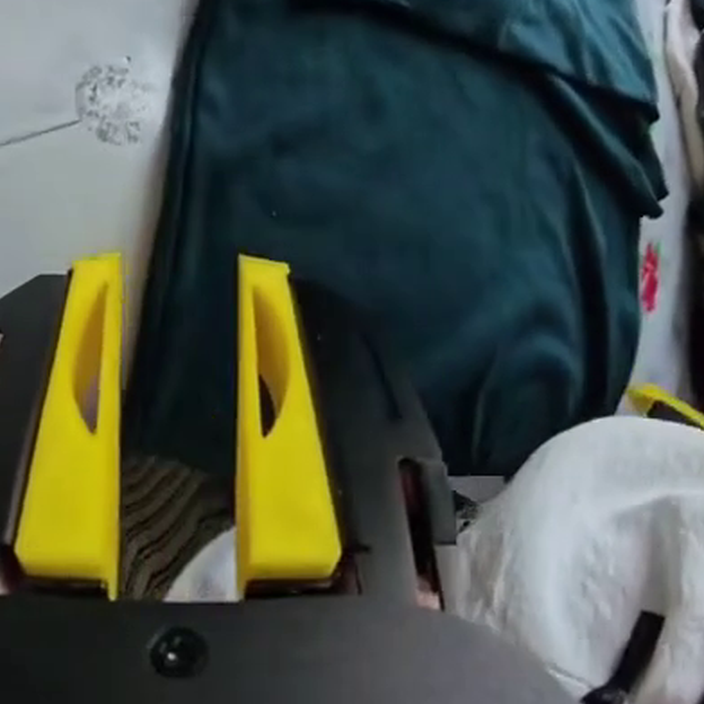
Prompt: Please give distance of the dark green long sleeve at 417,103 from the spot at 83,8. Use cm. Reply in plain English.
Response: In the real scene, the dark green long sleeve at 417,103 and the spot at 83,8 are separated by 19.9 cm, point to point.

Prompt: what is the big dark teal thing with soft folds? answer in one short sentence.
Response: it's a piece of folded dark teal fabric, maybe a garment.

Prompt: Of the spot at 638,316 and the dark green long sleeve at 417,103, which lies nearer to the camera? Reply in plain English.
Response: Of the spot at 638,316 and the dark green long sleeve at 417,103, the lower depth value goes to the dark green long sleeve at 417,103.

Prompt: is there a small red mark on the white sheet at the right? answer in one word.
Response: yes

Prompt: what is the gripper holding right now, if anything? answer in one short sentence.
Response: the gripper isn't holding anything, its jaws are open.

